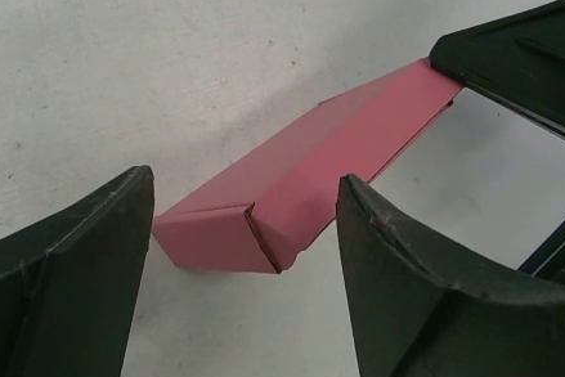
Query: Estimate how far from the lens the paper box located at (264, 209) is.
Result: 16.2 centimetres.
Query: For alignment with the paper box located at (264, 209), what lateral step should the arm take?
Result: 0.6 centimetres to the right.
